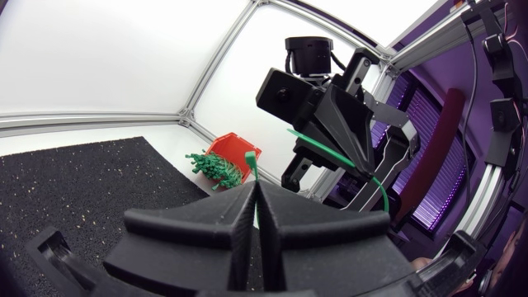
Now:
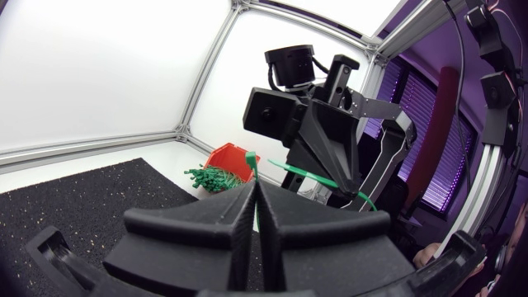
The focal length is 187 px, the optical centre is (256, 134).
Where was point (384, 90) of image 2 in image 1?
[390, 102]
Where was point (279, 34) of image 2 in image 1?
[296, 31]
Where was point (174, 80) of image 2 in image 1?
[185, 63]
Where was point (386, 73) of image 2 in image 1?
[395, 85]
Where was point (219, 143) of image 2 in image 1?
[221, 132]
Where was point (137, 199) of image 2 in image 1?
[134, 177]
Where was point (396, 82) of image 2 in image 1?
[402, 96]
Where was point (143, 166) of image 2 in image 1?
[143, 145]
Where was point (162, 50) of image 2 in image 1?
[177, 31]
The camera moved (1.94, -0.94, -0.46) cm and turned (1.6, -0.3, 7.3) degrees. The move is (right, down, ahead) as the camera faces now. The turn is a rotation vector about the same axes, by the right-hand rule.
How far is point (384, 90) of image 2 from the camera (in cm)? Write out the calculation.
Same point in image 1: (390, 102)
Lens distortion: too large to triangulate
Estimated depth: about 213.4 cm
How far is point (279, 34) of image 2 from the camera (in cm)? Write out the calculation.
Same point in image 1: (296, 31)
Lens distortion: too large to triangulate
Estimated depth: about 78.3 cm
